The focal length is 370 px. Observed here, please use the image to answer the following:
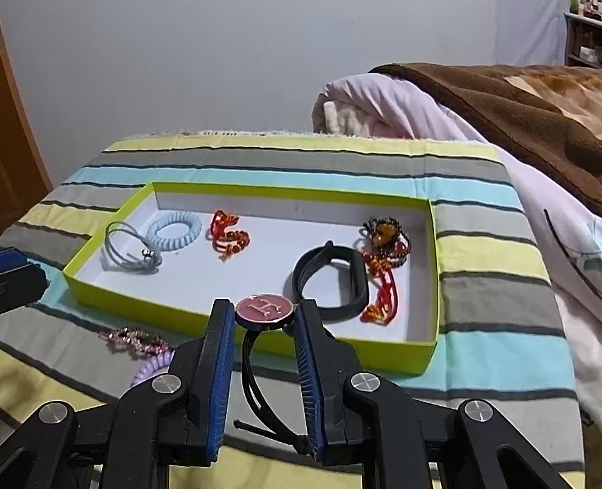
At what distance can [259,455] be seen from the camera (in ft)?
0.61

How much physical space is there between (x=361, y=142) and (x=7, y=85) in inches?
38.60

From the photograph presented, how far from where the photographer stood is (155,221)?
35.2 centimetres

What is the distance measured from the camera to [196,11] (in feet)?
3.58

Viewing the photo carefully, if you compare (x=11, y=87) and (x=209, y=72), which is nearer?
(x=11, y=87)

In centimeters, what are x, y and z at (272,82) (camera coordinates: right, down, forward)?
(-10.1, -62.3, 134.1)

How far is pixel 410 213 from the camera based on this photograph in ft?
1.04

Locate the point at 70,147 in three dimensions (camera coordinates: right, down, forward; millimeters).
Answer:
(-912, -378, 1243)

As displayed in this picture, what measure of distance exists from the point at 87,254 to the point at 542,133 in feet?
2.30

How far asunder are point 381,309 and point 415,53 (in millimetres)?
1531

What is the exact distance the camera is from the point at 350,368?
0.298 feet

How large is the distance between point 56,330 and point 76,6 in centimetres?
126.3

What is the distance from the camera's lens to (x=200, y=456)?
6.6 cm

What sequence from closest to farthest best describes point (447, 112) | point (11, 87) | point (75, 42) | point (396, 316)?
point (396, 316), point (447, 112), point (11, 87), point (75, 42)

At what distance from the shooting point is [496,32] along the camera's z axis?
58.03 inches

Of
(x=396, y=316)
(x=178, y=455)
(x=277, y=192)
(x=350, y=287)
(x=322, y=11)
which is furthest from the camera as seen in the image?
(x=322, y=11)

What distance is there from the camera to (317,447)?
7.0cm

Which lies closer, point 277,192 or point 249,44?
point 277,192

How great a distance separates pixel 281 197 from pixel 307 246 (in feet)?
0.18

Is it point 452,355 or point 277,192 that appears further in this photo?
point 277,192

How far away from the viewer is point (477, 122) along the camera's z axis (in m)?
0.58

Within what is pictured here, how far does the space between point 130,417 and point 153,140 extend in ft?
1.84

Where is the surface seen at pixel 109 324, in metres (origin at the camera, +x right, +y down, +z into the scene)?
(-0.148, 0.065, 0.261)
